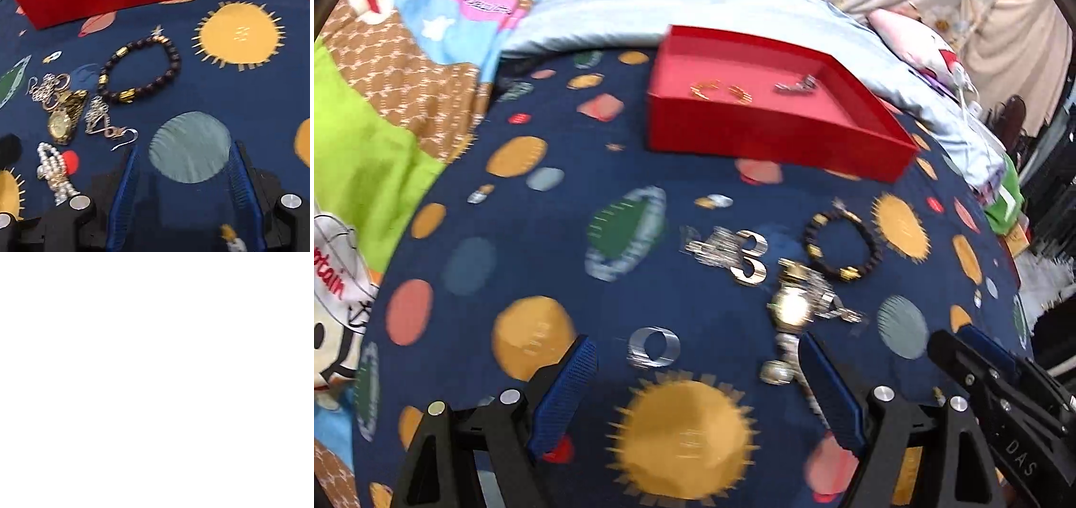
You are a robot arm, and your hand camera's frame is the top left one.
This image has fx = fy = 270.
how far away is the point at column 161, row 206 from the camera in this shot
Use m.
0.153
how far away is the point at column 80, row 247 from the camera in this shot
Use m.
0.071
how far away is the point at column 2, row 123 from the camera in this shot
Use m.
0.226
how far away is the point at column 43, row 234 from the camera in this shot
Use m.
0.077
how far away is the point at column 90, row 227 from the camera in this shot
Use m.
0.079
